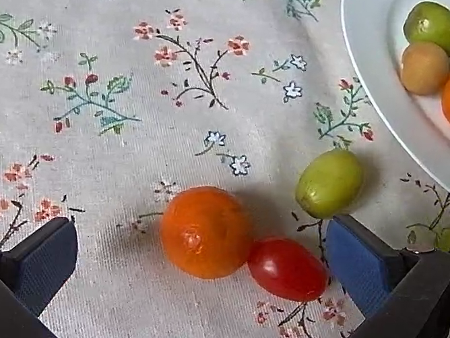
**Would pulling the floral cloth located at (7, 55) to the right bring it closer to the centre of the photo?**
yes

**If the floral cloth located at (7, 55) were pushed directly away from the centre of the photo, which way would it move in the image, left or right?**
left

